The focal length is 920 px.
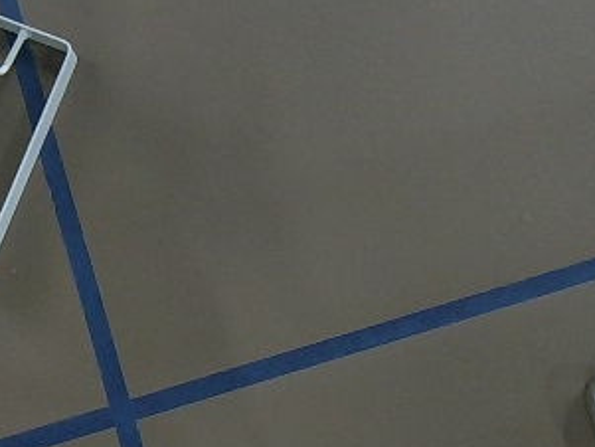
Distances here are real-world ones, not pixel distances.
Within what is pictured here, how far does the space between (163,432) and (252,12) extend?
0.207 m

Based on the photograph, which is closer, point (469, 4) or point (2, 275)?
point (2, 275)

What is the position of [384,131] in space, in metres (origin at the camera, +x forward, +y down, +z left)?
(0.448, -0.044, -0.041)

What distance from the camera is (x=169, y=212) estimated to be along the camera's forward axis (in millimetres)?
436

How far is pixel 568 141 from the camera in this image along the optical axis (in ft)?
1.480

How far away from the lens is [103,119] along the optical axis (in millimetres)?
443

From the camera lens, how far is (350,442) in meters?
0.419

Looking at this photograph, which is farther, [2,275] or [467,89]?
[467,89]

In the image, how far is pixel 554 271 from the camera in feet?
1.440

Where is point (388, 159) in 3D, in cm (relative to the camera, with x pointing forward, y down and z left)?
(44.6, -3.1, -4.3)

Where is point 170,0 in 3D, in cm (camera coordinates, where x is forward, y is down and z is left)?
(45.6, -10.9, 6.3)

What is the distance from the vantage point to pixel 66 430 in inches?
16.31

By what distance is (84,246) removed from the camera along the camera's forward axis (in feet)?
1.415

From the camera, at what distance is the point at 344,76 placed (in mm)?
453

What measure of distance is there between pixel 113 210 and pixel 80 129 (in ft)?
0.143

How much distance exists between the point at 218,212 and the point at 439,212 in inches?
4.13

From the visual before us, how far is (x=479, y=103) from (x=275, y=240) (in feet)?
0.389

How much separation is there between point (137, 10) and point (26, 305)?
15.4 centimetres

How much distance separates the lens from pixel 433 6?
1.514ft

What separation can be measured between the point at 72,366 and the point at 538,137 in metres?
0.247

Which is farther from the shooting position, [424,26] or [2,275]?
[424,26]
